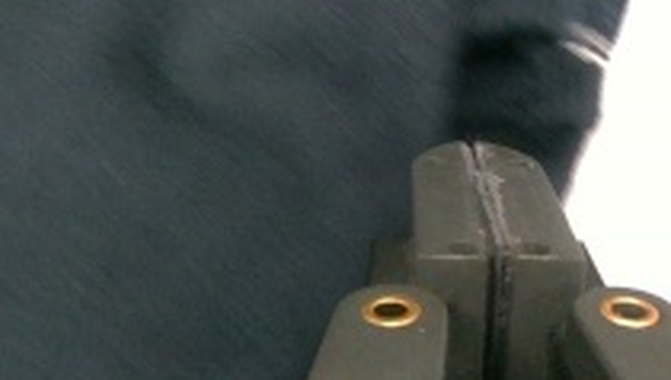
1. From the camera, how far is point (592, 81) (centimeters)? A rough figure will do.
12 cm
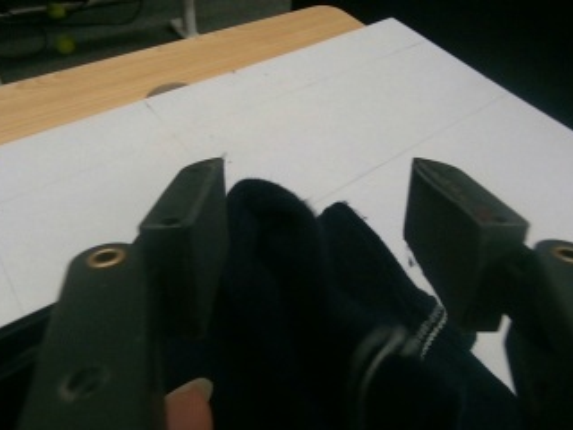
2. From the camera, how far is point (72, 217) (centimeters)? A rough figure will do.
23 cm
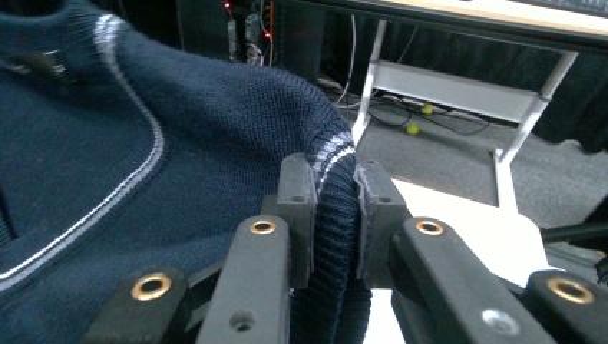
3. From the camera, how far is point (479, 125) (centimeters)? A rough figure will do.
185 cm
